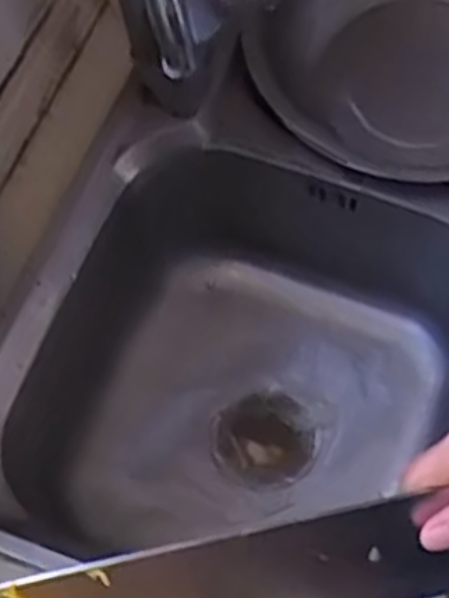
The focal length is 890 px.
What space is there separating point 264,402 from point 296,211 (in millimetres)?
198

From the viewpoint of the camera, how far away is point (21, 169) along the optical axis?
83.0 cm

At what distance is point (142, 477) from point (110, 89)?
34.9cm

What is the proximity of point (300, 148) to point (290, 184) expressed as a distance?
0.037 metres

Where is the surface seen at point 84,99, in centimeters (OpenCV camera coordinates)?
(-12.1, -17.1, 83.9)

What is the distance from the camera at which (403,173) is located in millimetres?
797

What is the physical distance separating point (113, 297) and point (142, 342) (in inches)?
2.13

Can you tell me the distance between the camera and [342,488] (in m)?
0.865

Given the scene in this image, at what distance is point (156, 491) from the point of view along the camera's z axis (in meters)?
0.851

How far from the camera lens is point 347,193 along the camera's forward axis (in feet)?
2.705

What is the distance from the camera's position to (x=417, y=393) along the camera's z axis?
2.902 ft

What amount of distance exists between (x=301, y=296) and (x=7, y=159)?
0.310 m

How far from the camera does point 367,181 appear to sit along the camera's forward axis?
807 mm

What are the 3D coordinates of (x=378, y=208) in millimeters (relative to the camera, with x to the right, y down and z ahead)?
(139, -80, 820)

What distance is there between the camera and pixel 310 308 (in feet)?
3.046

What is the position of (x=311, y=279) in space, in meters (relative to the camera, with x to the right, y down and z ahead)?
(0.090, -0.019, 0.927)

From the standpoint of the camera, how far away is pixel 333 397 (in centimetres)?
89.3
